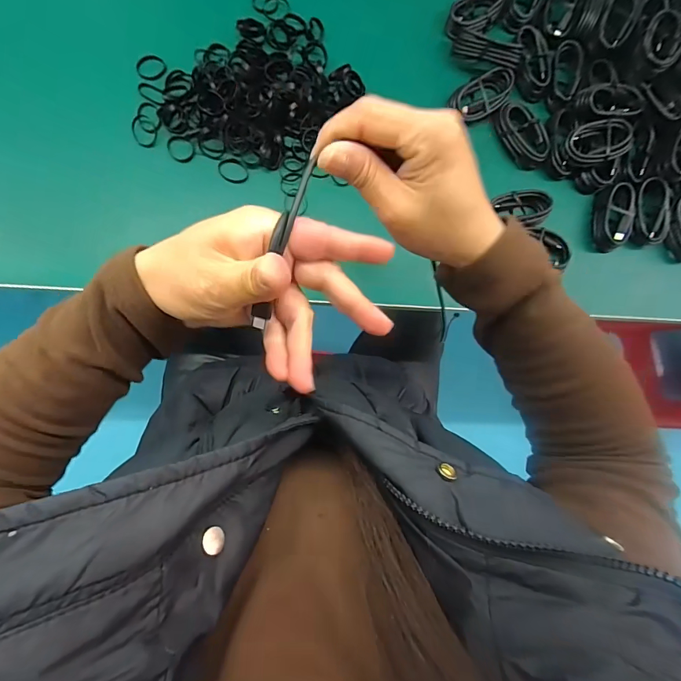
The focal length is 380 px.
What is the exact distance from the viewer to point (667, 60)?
0.383 meters

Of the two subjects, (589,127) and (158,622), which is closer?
(158,622)

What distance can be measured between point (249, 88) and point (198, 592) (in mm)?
401

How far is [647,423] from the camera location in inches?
10.13

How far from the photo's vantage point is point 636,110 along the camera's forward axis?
404 millimetres

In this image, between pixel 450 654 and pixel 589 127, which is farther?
pixel 589 127

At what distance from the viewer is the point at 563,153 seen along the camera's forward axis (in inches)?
16.11

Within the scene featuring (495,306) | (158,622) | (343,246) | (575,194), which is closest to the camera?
(158,622)

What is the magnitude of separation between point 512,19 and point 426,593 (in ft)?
1.811

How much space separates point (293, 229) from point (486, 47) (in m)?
0.359

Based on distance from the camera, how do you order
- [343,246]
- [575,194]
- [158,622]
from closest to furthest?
[158,622] → [343,246] → [575,194]

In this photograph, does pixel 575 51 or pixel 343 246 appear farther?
pixel 575 51

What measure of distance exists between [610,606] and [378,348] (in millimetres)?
469

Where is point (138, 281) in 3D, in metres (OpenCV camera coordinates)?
(-0.112, -0.033, 0.212)

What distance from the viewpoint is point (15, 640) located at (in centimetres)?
10.4

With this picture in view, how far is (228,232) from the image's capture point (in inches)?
7.77

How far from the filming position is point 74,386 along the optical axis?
23.6 cm

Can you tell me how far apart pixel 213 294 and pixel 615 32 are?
0.518m

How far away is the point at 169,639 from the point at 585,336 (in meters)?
0.266

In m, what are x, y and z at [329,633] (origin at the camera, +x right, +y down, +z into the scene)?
(-0.005, 0.124, 0.162)

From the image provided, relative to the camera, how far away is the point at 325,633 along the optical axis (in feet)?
0.532

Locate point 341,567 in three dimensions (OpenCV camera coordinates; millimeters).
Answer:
(0, 107, 182)

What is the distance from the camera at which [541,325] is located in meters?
0.245
